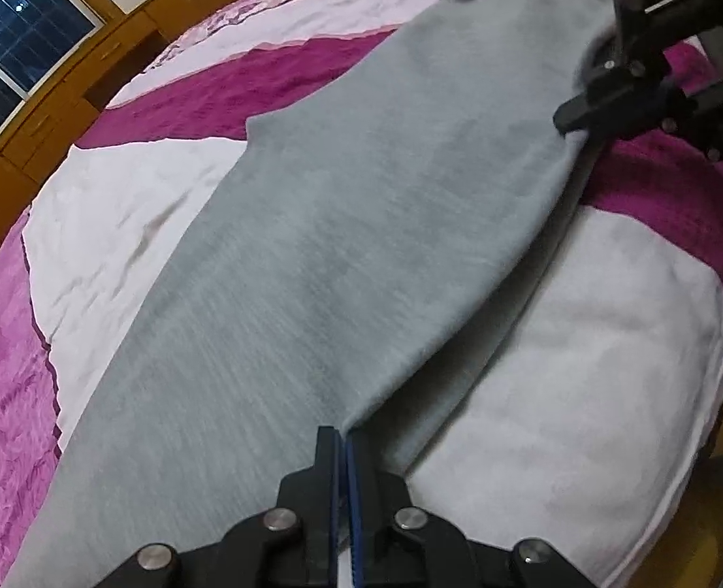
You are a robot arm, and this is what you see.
pixel (297, 446) depth value: 13.8 centimetres.
closer to viewer pixel (245, 196) vs pixel (168, 212): Pixel (245, 196).
straight-line distance pixel (291, 555) to pixel (245, 196): 21.5 centimetres.
distance camera to pixel (105, 196): 45.4 centimetres.
pixel (392, 221) rearward offset from pixel (291, 555): 11.2 centimetres.
pixel (105, 196)–pixel (297, 446) distance: 49.1 centimetres.
